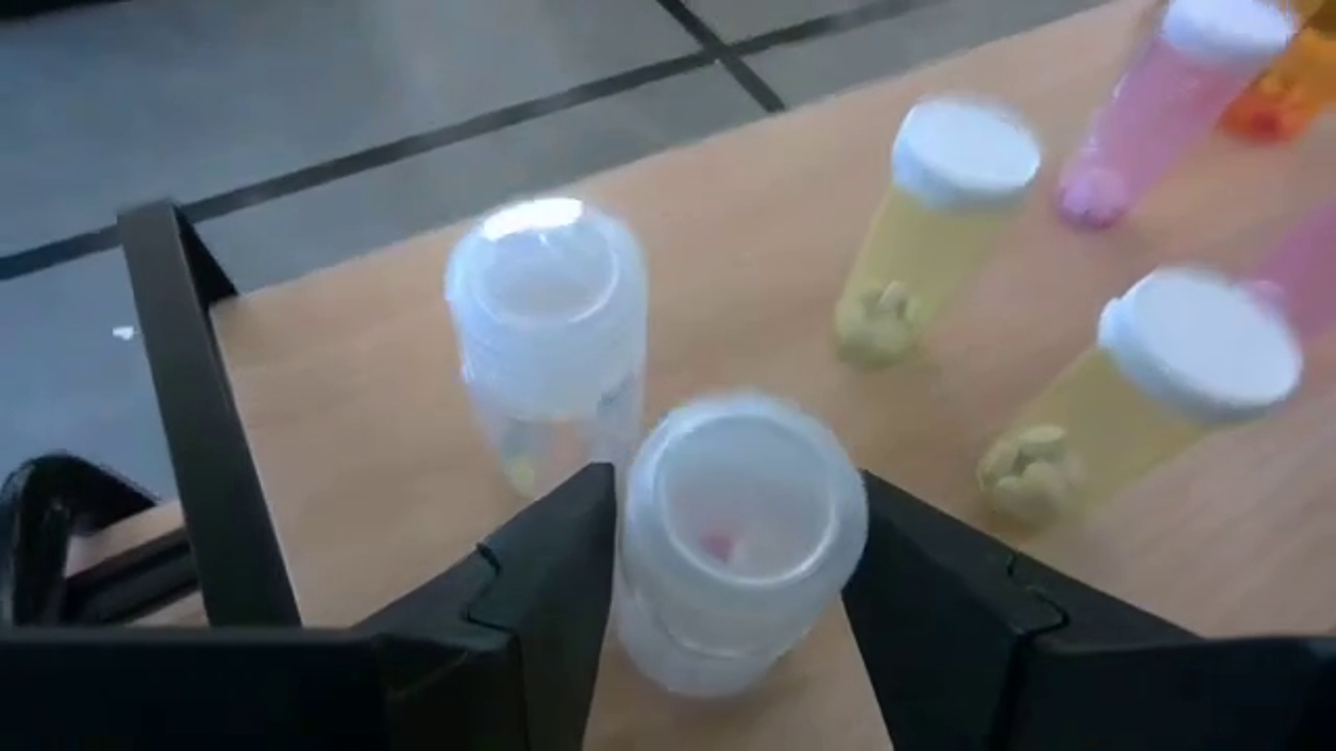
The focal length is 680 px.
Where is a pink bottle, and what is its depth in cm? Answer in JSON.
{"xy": [1218, 40], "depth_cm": 16.1}
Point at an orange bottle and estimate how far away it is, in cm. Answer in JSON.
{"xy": [1286, 97], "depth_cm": 22.9}
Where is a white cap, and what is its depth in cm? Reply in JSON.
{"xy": [1199, 343], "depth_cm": 10.8}
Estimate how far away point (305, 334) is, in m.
0.168
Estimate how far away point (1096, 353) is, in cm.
11.8
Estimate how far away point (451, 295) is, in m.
0.105
